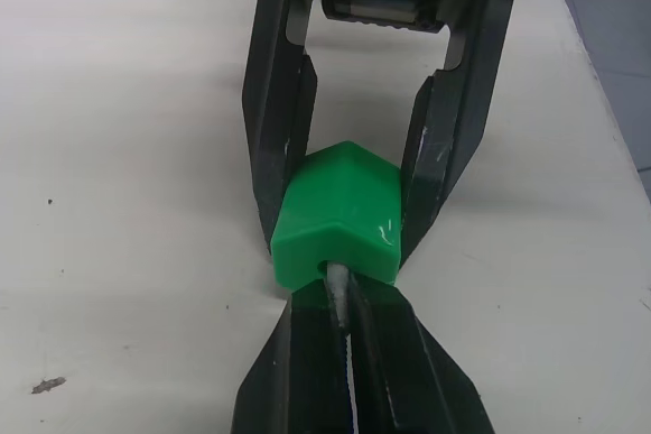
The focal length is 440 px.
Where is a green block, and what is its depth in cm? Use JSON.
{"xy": [338, 217], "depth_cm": 9.3}
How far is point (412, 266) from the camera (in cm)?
12.0
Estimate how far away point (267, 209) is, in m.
0.105
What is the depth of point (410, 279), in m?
0.118
